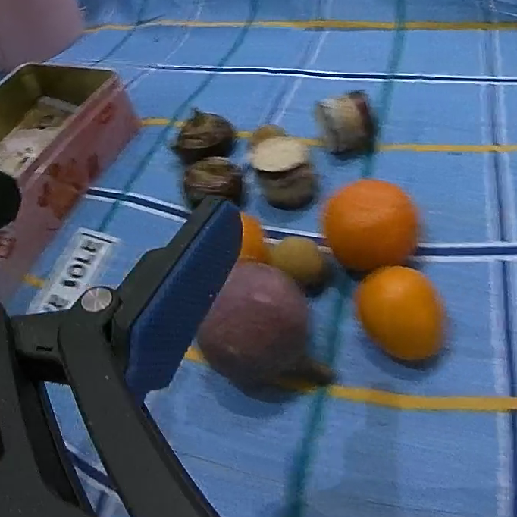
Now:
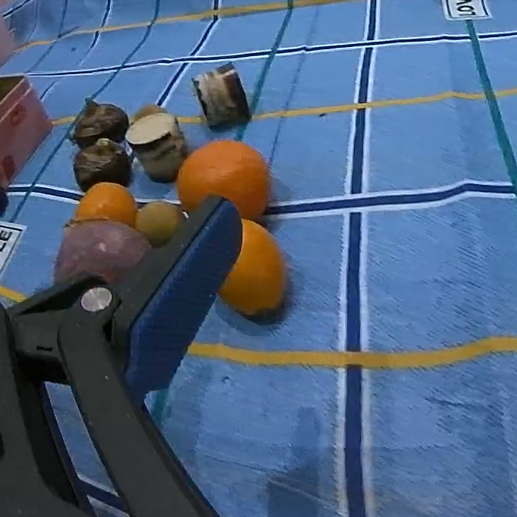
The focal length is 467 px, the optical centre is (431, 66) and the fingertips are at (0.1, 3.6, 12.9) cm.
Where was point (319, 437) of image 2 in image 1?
[483, 478]
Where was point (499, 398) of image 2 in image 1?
out of view
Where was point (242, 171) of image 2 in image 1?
[399, 215]
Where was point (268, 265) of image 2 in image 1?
[424, 312]
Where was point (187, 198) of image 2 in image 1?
[334, 238]
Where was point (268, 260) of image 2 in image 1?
[424, 306]
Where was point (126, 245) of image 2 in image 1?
[285, 294]
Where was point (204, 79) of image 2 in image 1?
[336, 105]
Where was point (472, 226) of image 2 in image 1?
out of view
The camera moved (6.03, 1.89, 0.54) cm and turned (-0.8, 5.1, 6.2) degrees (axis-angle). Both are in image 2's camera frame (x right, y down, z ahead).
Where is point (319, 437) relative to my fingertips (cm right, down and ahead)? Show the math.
Match in image 1: (483, 478)
Lens distortion: too large to triangulate
Depth ≈ 11.4 cm
Right of the camera ≈ -3.7 cm
Down from the camera ≈ 12.2 cm
Offset = (right, down, depth) - fingertips = (-3.7, 12.2, 11.4) - (0.1, 3.6, 12.9) = (-3.8, 8.6, -1.5) cm
Between the fingers? no
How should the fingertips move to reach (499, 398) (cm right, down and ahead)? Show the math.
Match in image 1: out of view, so can't triangulate
Depth ≈ 12.3 cm
Right of the camera ≈ 2.2 cm
Down from the camera ≈ 10.8 cm
Offset = (right, down, depth) - fingertips = (2.2, 10.8, 12.3) - (0.1, 3.6, 12.9) = (2.1, 7.2, -0.6) cm
Between the fingers? no
